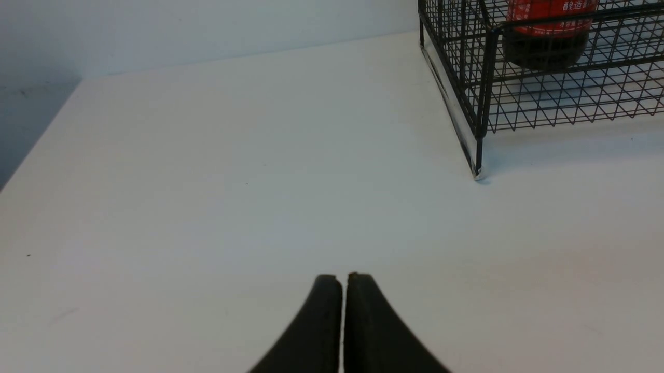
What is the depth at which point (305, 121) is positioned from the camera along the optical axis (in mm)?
498

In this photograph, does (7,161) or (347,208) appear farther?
(7,161)

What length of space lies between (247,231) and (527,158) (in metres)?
0.248

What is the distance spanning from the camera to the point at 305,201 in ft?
1.325

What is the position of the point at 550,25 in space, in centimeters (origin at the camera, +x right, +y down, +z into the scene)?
(17.2, -13.4, 37.5)

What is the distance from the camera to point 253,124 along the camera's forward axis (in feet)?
1.669

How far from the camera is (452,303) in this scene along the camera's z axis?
30.7cm

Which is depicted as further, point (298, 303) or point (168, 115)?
point (168, 115)

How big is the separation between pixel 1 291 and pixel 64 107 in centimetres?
30.3

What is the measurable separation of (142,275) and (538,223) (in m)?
0.305

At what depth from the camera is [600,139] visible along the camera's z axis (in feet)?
1.368

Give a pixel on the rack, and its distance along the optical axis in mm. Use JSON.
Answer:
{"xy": [483, 93], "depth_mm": 355}

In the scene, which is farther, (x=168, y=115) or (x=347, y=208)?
(x=168, y=115)

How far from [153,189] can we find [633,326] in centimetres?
39.6

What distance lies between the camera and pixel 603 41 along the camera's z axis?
1.713ft

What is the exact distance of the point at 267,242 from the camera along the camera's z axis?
1.225 feet

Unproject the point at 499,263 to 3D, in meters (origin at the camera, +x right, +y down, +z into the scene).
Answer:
(0.115, 0.050, 0.328)

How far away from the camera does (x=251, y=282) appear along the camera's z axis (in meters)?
0.345
